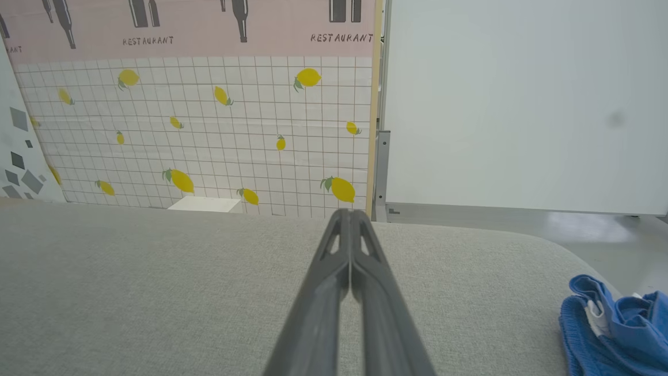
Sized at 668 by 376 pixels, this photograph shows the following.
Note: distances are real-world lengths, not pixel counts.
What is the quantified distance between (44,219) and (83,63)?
727mm

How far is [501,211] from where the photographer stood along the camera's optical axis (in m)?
1.133

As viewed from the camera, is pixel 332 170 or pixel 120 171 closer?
pixel 332 170

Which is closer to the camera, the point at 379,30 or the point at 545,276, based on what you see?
the point at 545,276

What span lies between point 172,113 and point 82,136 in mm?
400

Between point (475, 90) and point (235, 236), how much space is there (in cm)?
90.6

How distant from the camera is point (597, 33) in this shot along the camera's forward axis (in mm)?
831

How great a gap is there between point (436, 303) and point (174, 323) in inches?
10.18

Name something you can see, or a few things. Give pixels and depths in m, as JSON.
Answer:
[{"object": "ribbed waistband", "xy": [573, 333], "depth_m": 0.232}, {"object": "small white tag", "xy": [592, 316], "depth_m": 0.218}]

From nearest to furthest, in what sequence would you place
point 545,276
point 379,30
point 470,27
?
point 545,276 → point 379,30 → point 470,27

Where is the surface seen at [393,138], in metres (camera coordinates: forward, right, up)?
(1.051, 0.219, 0.183)

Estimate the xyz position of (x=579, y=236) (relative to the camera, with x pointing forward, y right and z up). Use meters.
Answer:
(1.062, 0.948, -0.189)

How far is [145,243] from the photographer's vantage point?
394 mm

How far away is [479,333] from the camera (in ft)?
0.842

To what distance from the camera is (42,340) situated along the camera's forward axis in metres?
0.247

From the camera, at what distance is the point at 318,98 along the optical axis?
2.835 ft

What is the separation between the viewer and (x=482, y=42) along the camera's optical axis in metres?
0.891

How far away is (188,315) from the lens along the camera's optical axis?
27.7 cm
